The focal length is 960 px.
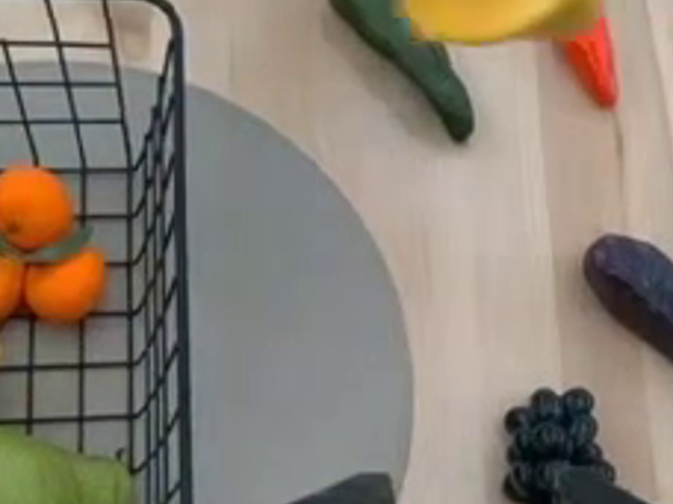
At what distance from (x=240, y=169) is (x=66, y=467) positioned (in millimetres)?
208

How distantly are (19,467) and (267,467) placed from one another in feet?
0.433

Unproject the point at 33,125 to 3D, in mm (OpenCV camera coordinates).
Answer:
(-171, -70, 557)

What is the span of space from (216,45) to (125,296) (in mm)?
170

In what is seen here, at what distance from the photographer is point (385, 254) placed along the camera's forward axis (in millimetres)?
546

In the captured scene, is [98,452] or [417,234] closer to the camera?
[98,452]

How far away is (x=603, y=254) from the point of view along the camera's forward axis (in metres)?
0.521

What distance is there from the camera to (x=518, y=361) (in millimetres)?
527

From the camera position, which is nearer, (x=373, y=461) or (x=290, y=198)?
(x=373, y=461)

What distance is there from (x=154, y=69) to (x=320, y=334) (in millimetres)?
191

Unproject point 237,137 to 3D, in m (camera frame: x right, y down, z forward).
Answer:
(-0.057, -0.065, 0.568)

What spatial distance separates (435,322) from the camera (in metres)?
0.532

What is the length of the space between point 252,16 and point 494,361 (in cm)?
25.8

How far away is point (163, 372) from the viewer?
48.8 cm

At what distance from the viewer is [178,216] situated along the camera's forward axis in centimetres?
40.7

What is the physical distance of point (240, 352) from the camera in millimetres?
513

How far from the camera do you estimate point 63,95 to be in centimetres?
56.7

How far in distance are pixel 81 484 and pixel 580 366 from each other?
27.5 cm

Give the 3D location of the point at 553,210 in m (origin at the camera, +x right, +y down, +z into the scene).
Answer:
(0.129, -0.023, 0.569)

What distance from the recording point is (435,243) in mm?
552
